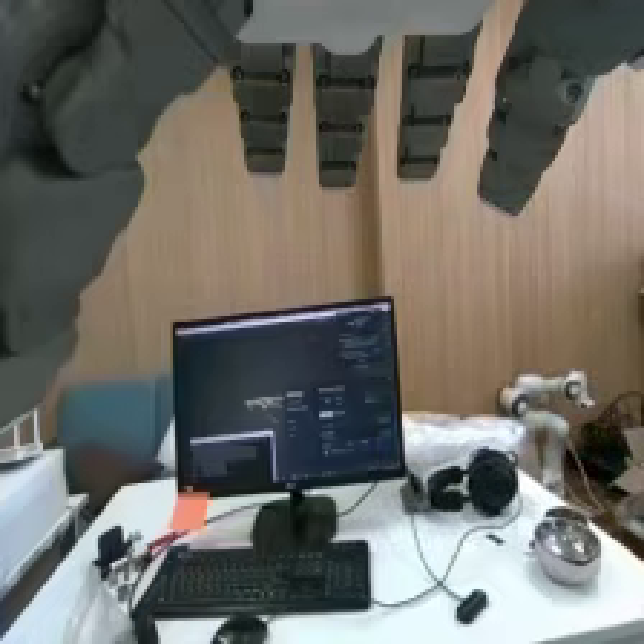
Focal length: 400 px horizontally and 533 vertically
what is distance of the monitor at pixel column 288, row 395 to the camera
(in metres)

0.944

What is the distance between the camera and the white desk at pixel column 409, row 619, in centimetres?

67.3

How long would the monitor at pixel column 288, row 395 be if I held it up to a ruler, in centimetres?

53.7

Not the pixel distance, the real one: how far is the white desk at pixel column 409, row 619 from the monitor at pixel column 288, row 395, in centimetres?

43.7

